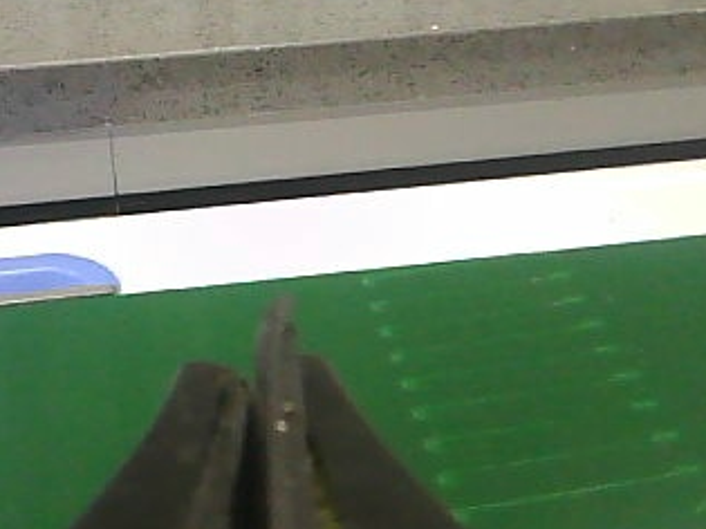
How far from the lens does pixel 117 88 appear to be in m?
0.554

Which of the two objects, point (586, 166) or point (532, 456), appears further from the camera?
point (586, 166)

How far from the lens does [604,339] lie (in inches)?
15.84

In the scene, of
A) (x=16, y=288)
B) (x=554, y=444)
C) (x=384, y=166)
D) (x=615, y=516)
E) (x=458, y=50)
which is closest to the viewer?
(x=615, y=516)

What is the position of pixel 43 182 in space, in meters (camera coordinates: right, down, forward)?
(-0.167, -0.044, 0.581)

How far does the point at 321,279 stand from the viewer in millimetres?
433

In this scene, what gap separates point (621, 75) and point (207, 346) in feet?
1.054

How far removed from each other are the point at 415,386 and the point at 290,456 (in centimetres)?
29.5

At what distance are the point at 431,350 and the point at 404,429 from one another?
42mm

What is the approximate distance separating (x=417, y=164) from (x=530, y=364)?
0.827 ft

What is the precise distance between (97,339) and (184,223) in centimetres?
19.9

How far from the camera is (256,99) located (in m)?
0.575

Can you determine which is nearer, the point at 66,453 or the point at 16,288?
the point at 66,453

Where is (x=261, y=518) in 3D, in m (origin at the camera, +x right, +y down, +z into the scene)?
(-0.008, 0.020, 0.091)

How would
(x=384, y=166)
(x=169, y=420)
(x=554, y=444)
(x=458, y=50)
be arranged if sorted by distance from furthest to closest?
1. (x=384, y=166)
2. (x=458, y=50)
3. (x=554, y=444)
4. (x=169, y=420)

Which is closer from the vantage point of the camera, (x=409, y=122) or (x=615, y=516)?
(x=615, y=516)

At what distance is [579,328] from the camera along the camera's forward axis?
1.336 ft

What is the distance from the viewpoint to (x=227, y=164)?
0.598 meters

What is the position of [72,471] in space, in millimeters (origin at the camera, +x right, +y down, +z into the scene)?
(-88, 65, 345)

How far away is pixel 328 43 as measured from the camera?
565 millimetres

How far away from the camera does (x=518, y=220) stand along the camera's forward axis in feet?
1.938

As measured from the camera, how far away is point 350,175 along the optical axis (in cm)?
62.0

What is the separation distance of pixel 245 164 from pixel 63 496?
29.5 cm
